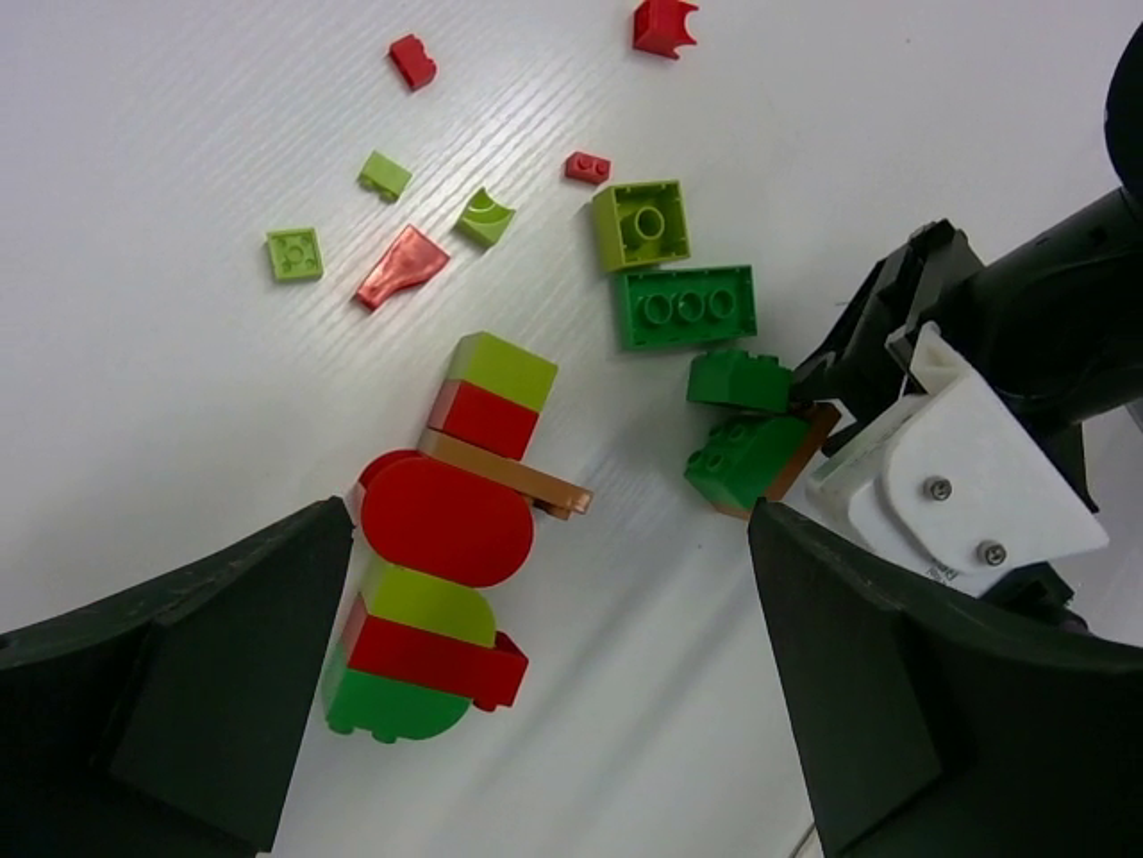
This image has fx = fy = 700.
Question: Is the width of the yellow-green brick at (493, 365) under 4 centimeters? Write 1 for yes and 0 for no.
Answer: 1

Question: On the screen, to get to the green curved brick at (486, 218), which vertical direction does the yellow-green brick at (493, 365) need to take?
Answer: up

